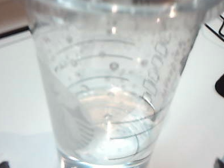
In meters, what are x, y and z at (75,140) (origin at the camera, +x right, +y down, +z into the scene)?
(-0.019, 0.030, 0.142)

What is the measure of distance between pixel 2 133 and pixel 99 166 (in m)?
0.105

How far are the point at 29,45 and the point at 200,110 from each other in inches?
8.32

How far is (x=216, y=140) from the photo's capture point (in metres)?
0.223

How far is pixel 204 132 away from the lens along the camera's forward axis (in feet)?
0.756

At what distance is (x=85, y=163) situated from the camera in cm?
15.4

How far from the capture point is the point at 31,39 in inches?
13.11

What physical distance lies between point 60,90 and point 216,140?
16.1cm

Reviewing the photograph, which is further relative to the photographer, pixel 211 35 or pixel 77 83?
pixel 211 35

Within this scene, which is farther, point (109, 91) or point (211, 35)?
point (211, 35)

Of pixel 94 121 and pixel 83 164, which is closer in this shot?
pixel 94 121

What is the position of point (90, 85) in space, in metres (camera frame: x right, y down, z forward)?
(-0.009, 0.001, 0.115)

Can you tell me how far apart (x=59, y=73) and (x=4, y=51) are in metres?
0.222

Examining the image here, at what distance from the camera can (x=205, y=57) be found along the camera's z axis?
326 mm

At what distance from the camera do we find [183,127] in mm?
234

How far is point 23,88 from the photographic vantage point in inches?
10.36

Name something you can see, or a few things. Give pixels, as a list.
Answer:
- coffee cup [114,72]

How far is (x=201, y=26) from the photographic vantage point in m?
0.382
